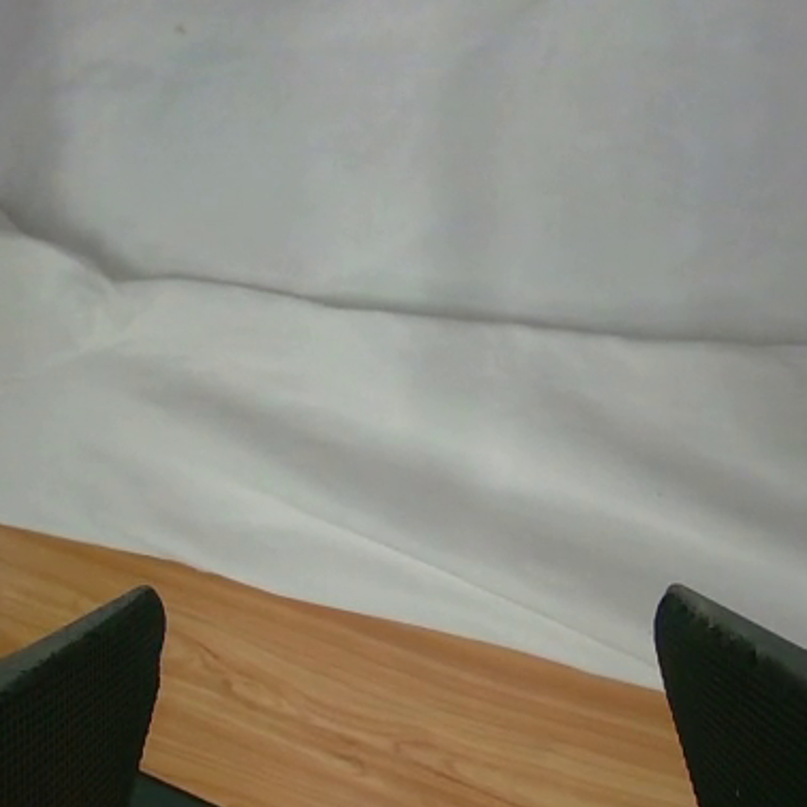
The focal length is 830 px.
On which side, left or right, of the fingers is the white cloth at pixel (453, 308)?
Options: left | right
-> right
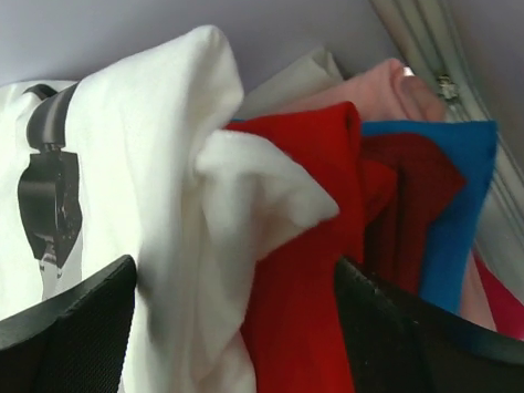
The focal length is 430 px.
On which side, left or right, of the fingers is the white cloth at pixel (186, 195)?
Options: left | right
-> left
